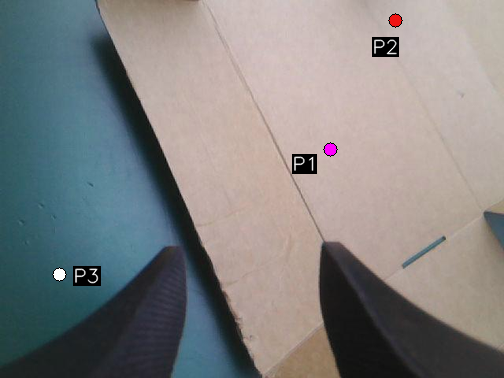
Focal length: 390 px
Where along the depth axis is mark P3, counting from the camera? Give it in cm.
22.7 centimetres
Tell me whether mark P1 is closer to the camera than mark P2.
Yep
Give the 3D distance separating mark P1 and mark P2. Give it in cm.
17.9 centimetres
